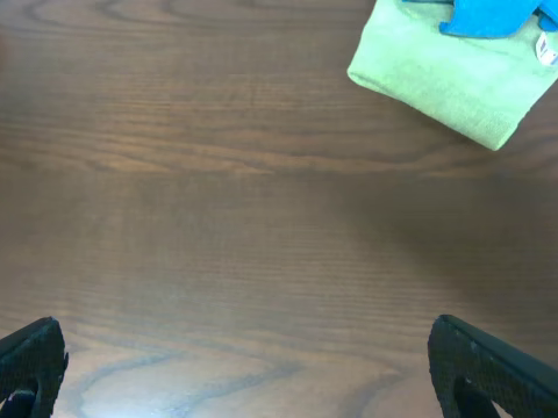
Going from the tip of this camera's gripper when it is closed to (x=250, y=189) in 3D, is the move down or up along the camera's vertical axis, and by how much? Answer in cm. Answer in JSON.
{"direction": "up", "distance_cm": 5.4}

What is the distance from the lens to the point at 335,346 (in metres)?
0.324

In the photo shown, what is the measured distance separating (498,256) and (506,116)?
13.6 cm

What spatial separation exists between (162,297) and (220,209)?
0.100 meters

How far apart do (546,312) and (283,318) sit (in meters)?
0.216

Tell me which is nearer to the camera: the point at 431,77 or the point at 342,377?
the point at 342,377

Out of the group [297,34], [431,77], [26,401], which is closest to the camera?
[26,401]

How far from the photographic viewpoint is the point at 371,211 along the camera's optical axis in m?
0.367

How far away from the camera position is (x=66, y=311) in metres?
0.336

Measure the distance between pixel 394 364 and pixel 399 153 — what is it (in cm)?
19.6

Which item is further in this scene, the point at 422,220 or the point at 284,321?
the point at 422,220

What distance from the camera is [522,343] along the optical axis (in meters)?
0.323

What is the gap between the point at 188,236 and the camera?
362 millimetres

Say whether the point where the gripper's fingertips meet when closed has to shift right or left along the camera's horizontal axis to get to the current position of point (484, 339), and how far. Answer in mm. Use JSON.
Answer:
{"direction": "right", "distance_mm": 52}

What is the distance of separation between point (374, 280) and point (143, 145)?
27.3 centimetres

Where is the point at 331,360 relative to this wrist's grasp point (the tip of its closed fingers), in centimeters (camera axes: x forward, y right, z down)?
(22.5, 5.3, 9.2)

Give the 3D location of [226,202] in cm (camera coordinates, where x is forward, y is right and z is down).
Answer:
(37.4, -5.3, -0.6)

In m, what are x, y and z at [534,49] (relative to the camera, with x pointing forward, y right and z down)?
(0.420, 0.265, -0.168)

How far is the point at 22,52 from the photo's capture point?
0.459 m

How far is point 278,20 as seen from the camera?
0.460 m

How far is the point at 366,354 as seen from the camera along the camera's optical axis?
32.1cm

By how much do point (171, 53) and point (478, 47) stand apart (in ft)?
1.121

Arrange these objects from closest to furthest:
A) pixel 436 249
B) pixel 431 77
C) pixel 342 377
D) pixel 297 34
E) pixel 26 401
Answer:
1. pixel 26 401
2. pixel 342 377
3. pixel 436 249
4. pixel 431 77
5. pixel 297 34

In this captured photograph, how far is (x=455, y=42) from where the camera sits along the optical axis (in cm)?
41.6

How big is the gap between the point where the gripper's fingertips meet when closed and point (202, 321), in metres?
0.254

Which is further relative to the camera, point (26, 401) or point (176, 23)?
point (176, 23)

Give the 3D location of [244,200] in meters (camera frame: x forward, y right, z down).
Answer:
(0.374, -0.035, -0.009)
